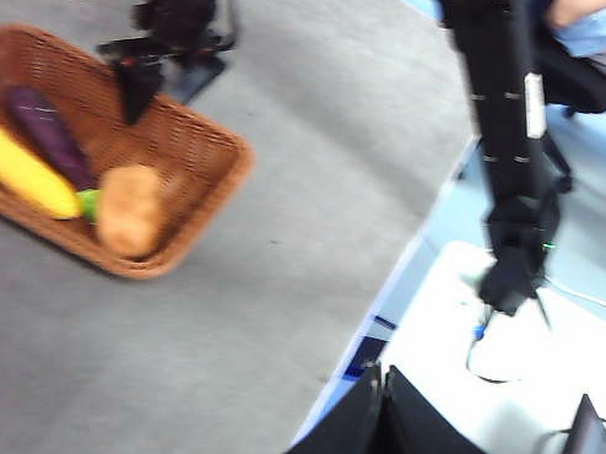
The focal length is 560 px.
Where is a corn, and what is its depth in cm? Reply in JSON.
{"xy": [27, 171], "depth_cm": 51.2}
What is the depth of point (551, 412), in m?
0.61
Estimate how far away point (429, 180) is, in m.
0.72
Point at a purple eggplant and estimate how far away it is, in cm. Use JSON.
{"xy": [49, 134], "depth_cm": 55.1}
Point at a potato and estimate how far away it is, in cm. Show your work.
Location: (130, 210)
Edges: (124, 257), (138, 165)
Size in pixels = sqrt((138 - 124)**2 + (257 - 165)**2) = 93 px
Actual size ~ 9.2 cm
Distance from the camera = focal length * actual size / size in pixels = 560 * 9.2 / 93 = 55.4 cm
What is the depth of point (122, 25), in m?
0.70
